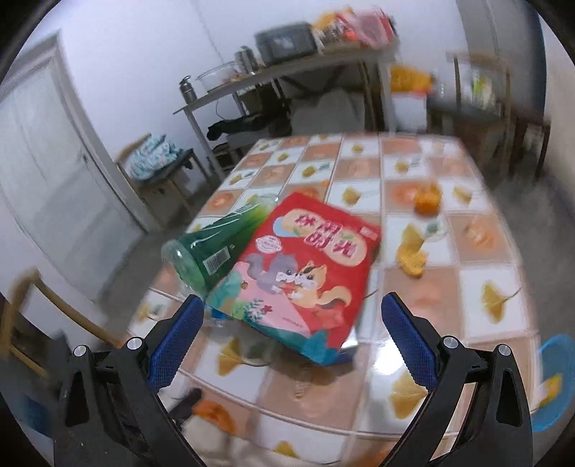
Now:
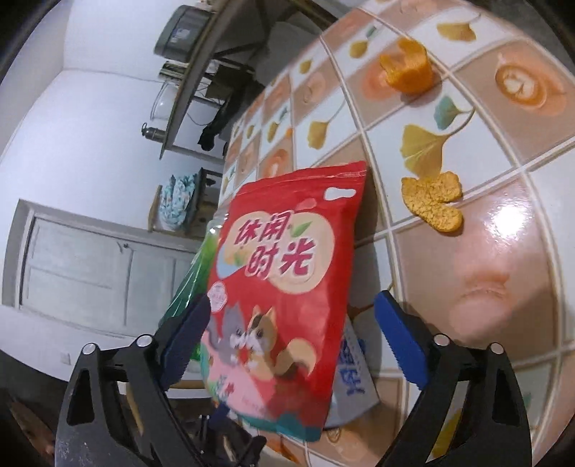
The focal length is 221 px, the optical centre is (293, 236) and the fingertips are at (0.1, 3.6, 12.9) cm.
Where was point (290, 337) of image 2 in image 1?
[335, 284]
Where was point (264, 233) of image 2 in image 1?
[320, 227]
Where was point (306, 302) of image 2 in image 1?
[348, 271]
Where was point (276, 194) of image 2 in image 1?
[330, 212]
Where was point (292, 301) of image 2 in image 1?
[338, 267]
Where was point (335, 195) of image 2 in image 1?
[367, 233]
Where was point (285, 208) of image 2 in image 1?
[337, 222]
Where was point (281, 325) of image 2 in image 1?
[329, 277]
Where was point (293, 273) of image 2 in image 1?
[341, 255]
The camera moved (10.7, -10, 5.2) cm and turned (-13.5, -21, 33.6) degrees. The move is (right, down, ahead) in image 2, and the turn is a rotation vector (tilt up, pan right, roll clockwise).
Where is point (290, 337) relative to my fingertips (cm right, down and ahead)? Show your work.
In image 1: (335, 284)
Lens distortion: small
Corrected for the turn = (335, 284) rotated by (13.5, 21, -33.6) degrees = (432, 175)
Disparity in y = 175 - 337 = -162 px
Pixels from centre = 175 - 236 = -61 px
Depth = (focal length · move down - pixels from centre · move ahead) / disparity = (221 · (-10) - (-61) · 5.2) / (-162) = (-2210 - (-317.2)) / (-162) = -1892.8 / (-162) = 11.7 cm
Right of the camera ≈ -0.2 cm
Down from the camera ≈ 5.8 cm
Offset = (right, down, depth) - fingertips = (-0.2, 5.8, 11.7) - (0.1, 3.6, 12.9) = (-0.3, 2.2, -1.2) cm
Between the fingers? maybe
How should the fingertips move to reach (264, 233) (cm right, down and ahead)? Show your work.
In image 1: (320, 227)
Lens distortion: small
Corrected for the turn = (320, 227) rotated by (13.5, 21, -33.6) degrees = (381, 130)
Disparity in x = 381 - 264 = 117 px
Pixels from centre = 381 - 293 = 88 px
Depth = (focal length · move right - pixels from centre · move ahead) / disparity = (221 · 10.7 - 88 · 5.2) / 117 = (2364.7 - 457.6) / 117 = 1907.1 / 117 = 16.3 cm
Right of the camera = (x - centre x) · depth / focal length = (264 - 293) · 16.3 / 221 = -2.1 cm
Down from the camera = (y - centre y) · depth / focal length = (233 - 236) · 16.3 / 221 = -0.2 cm
Offset = (right, down, depth) - fingertips = (-2.1, -0.2, 16.3) - (0.1, 3.6, 12.9) = (-2.2, -3.8, 3.4) cm
Between the fingers? no
